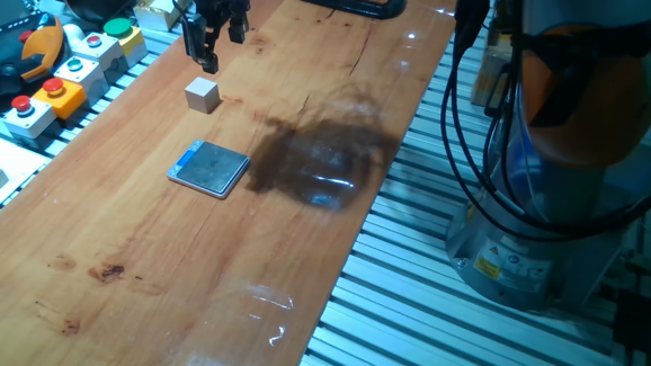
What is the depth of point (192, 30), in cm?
73.9
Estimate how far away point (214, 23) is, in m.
0.768
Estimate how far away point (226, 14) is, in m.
0.791
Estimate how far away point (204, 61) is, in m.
0.797
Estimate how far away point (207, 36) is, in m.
0.775
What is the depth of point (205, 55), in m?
0.772
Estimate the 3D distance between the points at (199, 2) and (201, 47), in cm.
6.3
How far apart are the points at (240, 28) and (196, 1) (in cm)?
12.2
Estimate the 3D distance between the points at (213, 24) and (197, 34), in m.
0.041
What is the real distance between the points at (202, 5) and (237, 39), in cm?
13.8
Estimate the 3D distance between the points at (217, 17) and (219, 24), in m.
0.010
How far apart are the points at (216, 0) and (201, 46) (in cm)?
6.9
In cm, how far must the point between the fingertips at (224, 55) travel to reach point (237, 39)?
4.3
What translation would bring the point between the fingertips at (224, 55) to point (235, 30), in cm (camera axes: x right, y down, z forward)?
1.7, -4.3, 1.0
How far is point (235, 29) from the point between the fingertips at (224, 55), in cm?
4.8
